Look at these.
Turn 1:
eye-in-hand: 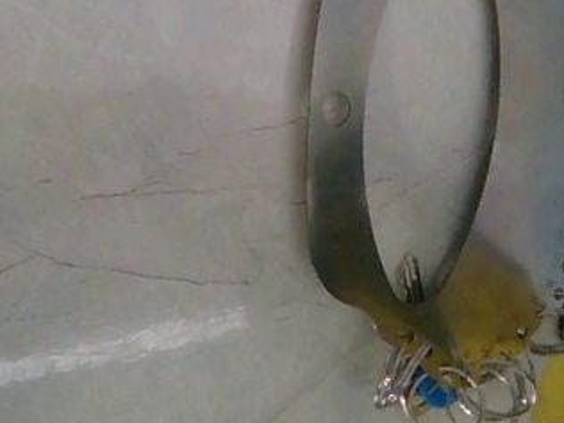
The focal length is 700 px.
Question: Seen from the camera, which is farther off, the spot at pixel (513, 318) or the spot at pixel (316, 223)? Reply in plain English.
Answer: The spot at pixel (513, 318) is deeper.

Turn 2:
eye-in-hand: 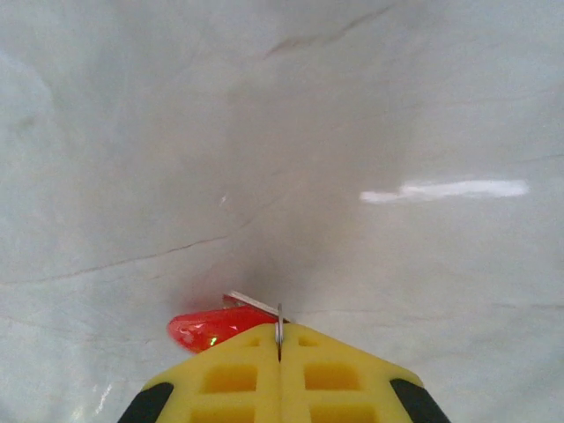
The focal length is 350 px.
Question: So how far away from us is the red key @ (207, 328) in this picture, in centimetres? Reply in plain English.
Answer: Depth: 11.4cm.

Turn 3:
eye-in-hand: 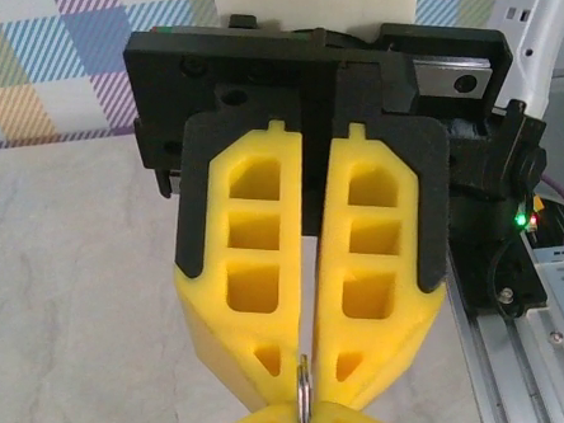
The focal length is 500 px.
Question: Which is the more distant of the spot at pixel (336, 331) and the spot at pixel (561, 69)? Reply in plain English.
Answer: It's the spot at pixel (561, 69).

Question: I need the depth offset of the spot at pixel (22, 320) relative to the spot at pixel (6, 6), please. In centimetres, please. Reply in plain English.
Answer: I'd say -19.0cm.

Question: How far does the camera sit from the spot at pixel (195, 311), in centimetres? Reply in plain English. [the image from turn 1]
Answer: Roughly 18.6cm.

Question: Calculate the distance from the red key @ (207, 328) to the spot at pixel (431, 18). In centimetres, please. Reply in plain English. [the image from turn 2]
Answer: My estimate is 10.5cm.

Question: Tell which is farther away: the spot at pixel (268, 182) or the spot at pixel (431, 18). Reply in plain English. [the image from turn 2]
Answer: The farther one is the spot at pixel (268, 182).

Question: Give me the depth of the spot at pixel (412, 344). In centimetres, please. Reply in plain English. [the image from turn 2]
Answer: 12.0cm.

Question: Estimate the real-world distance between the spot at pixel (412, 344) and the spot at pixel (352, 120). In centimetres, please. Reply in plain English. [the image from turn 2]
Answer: I'd say 8.3cm.

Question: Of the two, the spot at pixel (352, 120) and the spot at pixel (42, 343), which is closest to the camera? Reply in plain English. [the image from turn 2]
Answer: The spot at pixel (352, 120) is in front.

